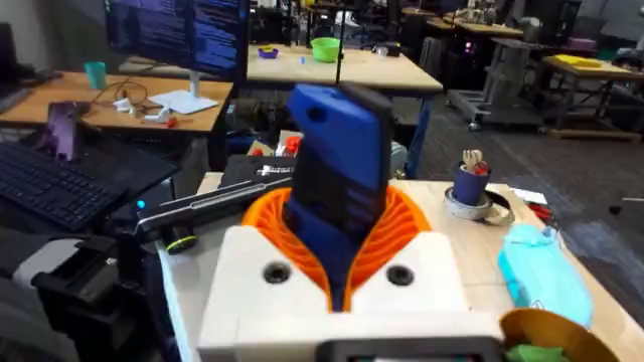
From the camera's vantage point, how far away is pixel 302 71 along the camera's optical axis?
7.015 feet

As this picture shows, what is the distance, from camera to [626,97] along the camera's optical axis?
380.2 cm

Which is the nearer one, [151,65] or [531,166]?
[151,65]

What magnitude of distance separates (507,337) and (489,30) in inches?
169.55

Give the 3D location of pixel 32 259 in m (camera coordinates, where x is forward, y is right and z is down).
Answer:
(0.329, -0.263, 0.076)

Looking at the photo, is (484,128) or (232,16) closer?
(232,16)

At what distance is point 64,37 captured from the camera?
118.49 inches

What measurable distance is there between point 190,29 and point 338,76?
0.882 meters

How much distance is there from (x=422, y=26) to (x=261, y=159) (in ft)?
13.870

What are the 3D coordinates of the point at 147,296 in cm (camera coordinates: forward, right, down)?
(25.8, -12.6, 8.5)

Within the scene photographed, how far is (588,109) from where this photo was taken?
3947 mm

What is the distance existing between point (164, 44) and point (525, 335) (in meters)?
1.502

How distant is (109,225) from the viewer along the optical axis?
79.2cm

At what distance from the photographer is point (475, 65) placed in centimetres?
440.6

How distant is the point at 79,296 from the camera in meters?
0.304

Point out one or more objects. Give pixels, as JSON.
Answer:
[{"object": "handle", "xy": [337, 181]}]

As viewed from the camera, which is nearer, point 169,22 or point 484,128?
point 169,22

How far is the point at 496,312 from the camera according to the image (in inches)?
23.54
